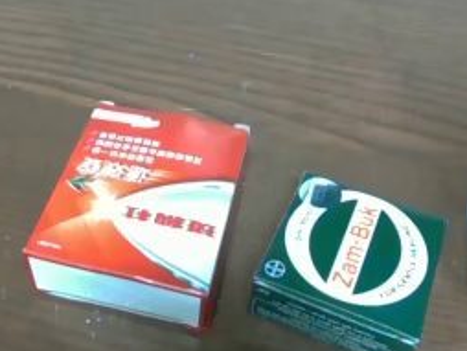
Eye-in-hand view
Input: To set a cup down as far from the dark green ointment box near x=348, y=263 as possible, which side of the image should it go on, left or right?
A. left B. right
Output: A. left
Input: Which way should the dark green ointment box near x=348, y=263 slide to get farther from the centre of the photo, left or right?
A. right B. left
Output: A. right
